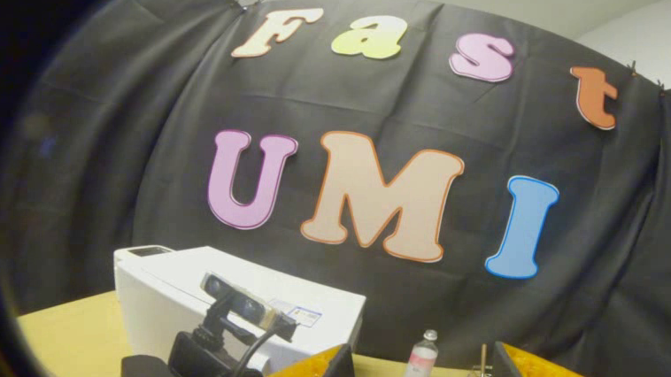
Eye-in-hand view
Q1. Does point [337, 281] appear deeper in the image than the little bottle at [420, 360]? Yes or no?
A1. Yes.

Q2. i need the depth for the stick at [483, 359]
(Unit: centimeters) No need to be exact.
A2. 49cm.

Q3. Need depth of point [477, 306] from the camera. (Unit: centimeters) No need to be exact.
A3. 62cm.

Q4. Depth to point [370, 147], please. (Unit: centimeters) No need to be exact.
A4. 72cm.

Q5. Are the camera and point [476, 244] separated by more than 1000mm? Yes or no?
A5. No.

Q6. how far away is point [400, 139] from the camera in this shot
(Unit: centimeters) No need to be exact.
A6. 72cm.

